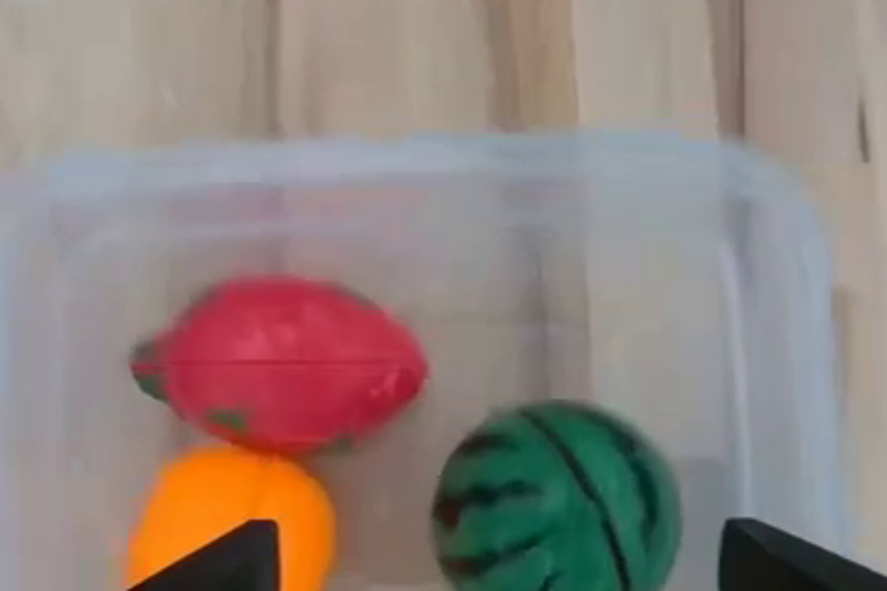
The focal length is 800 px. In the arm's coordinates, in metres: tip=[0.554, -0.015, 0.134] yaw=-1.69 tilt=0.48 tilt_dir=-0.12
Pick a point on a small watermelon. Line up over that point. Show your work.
Small watermelon: pixel (555, 518)
Where the gripper would land: (489, 536)
Error right in the picture ≈ 0.015 m
Error up in the picture ≈ 0.004 m
Picture right, in the arm's axes = (cos(yaw), sin(yaw)) = (cos(-1.69), sin(-1.69)) = (-0.119, -0.993)
Picture up, in the arm's axes = (-sin(yaw), cos(yaw)) = (0.993, -0.119)
Move = error right × picture right + error up × picture up = 0.015 × (-0.119, -0.993) + 0.004 × (0.993, -0.119) = (0.002, -0.015) m
Target = tip + move = (0.554, -0.015) + (0.002, -0.015) = (0.556, -0.030) m
Distance to move = √(0.002² + (-0.015)²) = 0.015 m
Lined up already (within 0.02 m)? 0.015 < 0.02, so yes
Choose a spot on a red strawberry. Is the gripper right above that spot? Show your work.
Red strawberry: pixel (282, 358)
Where the gripper would land: (489, 536)
Error right in the picture ≈ -0.049 m
Error up in the picture ≈ 0.041 m
Picture right, in the arm's axes = (cos(yaw), sin(yaw)) = (cos(-1.69), sin(-1.69)) = (-0.119, -0.993)
Picture up, in the arm's axes = (-sin(yaw), cos(yaw)) = (0.993, -0.119)
Move = error right × picture right + error up × picture up = -0.049 × (-0.119, -0.993) + 0.041 × (0.993, -0.119) = (0.047, 0.044) m
Target = tip + move = (0.554, -0.015) + (0.047, 0.044) = (0.601, 0.029) m
Distance to move = √(0.047² + 0.044²) = 0.064 m
Lined up (within 0.02 m)? 0.064 ≥ 0.02, so no
